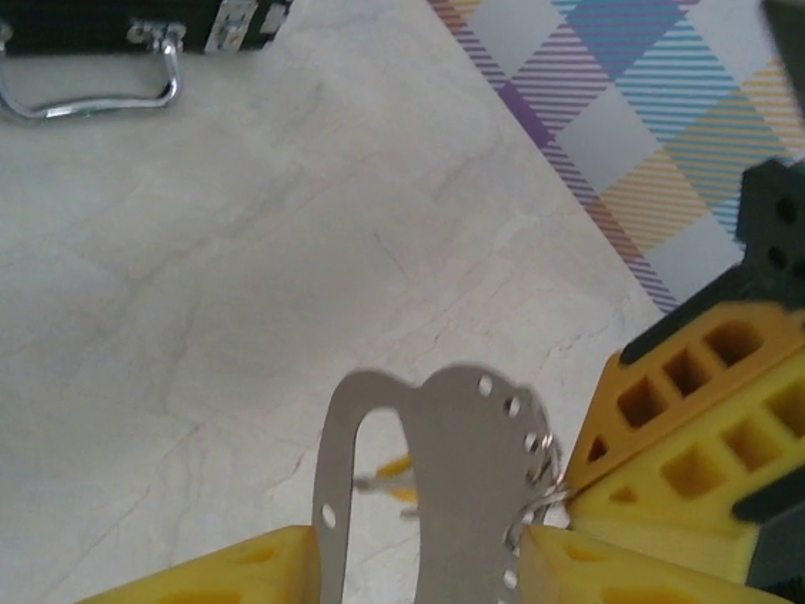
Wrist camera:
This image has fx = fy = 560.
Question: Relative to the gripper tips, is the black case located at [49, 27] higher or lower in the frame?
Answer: The black case located at [49, 27] is higher in the frame.

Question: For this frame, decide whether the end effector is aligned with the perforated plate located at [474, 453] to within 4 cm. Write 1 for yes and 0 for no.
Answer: 1

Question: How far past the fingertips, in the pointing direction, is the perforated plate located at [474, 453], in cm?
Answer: Still 4.5 cm.

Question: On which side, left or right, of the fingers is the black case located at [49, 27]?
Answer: Hmm, left.

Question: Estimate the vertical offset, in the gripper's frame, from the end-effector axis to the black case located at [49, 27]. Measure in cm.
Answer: 9.3 cm up relative to the gripper axis.

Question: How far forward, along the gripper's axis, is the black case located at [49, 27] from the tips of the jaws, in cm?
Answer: Looks like 25.8 cm.

